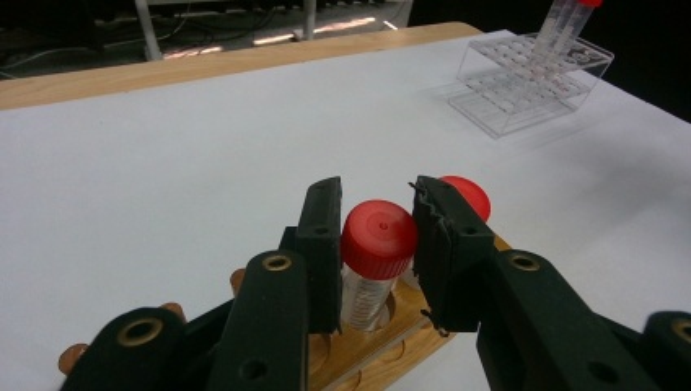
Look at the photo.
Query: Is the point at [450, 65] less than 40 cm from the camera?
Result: No
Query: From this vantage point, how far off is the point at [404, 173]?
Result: Approx. 32.0 cm
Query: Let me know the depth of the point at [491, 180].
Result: Approx. 32.9 cm
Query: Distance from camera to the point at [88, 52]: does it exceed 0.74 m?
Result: Yes
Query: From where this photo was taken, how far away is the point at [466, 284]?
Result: Approx. 7.6 cm
